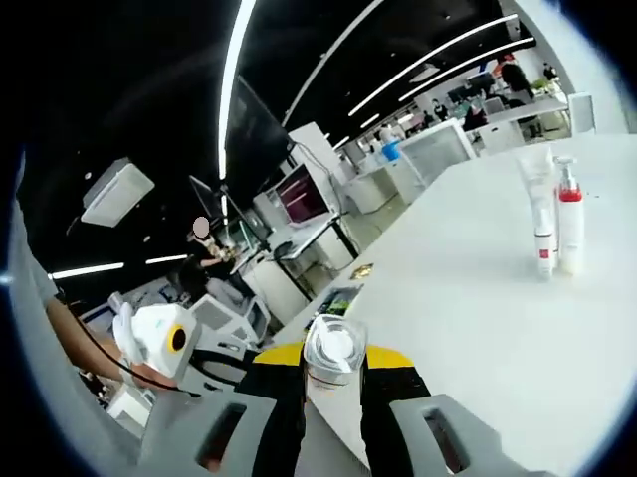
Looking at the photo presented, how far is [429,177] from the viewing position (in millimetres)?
1183

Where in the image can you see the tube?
(540, 214)

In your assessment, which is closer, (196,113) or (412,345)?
(412,345)

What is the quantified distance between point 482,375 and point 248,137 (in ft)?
3.209

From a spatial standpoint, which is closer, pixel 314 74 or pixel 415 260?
pixel 415 260

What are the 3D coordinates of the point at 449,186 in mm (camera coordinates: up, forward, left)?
(254, 724, -469)

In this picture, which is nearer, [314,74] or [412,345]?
[412,345]

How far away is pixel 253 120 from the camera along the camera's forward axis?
615mm

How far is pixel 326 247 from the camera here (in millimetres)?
2158

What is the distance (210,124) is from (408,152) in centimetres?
275.7

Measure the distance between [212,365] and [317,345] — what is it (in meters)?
0.165

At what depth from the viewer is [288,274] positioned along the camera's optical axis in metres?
1.698

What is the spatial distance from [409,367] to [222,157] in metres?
4.028

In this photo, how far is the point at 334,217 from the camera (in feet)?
2.590

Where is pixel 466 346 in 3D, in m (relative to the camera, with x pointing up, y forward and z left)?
(-0.127, 0.215, -0.176)

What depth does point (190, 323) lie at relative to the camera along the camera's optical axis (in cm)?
16.1

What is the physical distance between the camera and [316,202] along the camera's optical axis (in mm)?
825

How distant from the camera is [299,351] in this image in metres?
0.091
